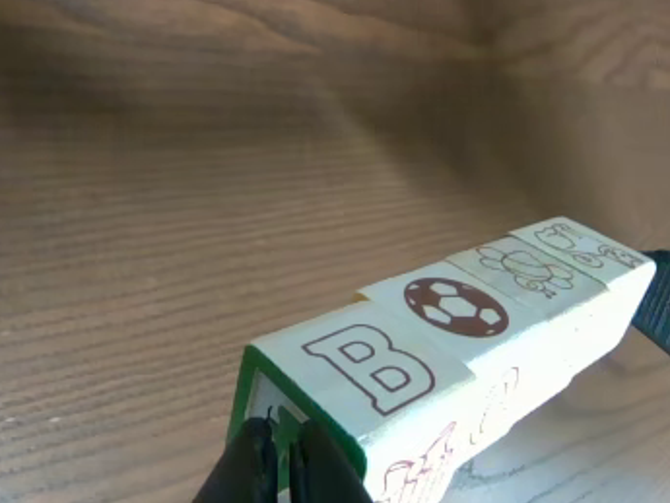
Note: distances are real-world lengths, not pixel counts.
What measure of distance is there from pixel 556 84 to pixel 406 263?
19.5cm

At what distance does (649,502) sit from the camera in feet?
1.651

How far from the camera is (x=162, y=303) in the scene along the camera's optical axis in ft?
0.718

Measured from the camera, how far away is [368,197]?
0.968ft

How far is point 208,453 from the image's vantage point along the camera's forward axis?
0.231 meters

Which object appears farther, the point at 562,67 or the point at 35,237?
the point at 562,67

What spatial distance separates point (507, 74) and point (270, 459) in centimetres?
34.5

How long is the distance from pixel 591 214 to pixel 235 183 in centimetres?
30.0

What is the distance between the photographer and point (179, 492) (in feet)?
0.730

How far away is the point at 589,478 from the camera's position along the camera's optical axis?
43.7 centimetres

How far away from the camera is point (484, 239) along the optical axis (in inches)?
14.14

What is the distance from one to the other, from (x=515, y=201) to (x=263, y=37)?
0.196 meters

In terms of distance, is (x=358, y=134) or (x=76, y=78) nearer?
(x=76, y=78)

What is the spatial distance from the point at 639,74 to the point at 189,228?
17.29 inches

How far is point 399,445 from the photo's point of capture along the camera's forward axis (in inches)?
3.77

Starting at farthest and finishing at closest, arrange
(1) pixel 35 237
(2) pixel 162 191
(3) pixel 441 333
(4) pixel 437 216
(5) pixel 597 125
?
(5) pixel 597 125, (4) pixel 437 216, (2) pixel 162 191, (1) pixel 35 237, (3) pixel 441 333

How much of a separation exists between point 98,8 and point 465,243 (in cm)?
22.1

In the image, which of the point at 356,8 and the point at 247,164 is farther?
the point at 356,8

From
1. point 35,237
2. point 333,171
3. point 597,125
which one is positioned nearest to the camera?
point 35,237

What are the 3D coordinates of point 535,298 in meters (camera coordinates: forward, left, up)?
(0.129, -0.039, -0.009)

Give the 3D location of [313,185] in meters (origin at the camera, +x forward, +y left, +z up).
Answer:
(0.271, 0.010, 0.029)

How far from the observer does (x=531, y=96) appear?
402mm

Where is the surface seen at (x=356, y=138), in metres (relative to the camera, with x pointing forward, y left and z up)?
(0.290, -0.009, 0.052)
